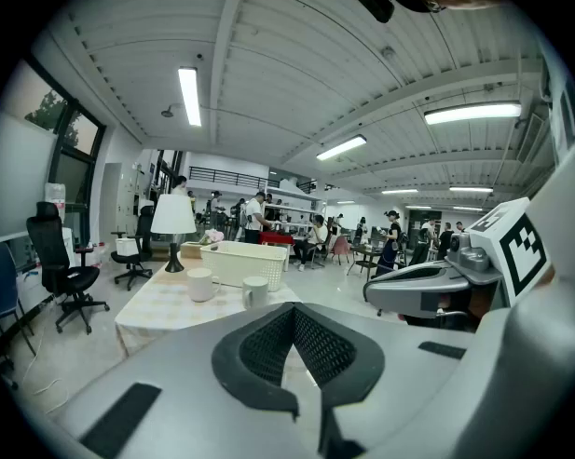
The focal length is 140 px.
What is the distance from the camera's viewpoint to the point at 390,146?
232.0cm

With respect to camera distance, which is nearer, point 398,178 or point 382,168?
point 382,168

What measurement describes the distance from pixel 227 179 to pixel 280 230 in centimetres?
364.0

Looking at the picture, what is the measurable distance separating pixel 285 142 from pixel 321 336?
359.5 cm

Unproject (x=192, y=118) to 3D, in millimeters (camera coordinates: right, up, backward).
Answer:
(-1463, 1713, -1617)

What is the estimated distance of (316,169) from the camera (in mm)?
4309

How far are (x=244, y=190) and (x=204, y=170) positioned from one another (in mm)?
1914

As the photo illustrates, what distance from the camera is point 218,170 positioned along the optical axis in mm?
5062

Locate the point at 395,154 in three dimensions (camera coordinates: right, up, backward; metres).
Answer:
(2.441, 1.749, -2.516)

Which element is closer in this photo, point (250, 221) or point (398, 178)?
point (250, 221)

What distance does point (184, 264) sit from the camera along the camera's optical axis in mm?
671

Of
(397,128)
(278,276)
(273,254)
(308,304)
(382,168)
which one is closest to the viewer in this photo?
(308,304)

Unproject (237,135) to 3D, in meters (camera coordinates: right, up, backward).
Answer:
(-1.121, 2.096, -2.729)

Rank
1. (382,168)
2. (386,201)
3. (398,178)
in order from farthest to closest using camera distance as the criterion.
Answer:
(386,201) > (398,178) > (382,168)

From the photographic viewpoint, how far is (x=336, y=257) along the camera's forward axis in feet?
14.498

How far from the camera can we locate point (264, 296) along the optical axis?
0.409 metres

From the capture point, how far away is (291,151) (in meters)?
3.355

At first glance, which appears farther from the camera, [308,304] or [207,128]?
[207,128]

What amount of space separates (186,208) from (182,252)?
37.6cm

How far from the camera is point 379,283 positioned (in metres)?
0.125

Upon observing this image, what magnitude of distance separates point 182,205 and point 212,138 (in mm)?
3025

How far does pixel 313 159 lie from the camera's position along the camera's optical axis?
3.561m

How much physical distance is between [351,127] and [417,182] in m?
3.444
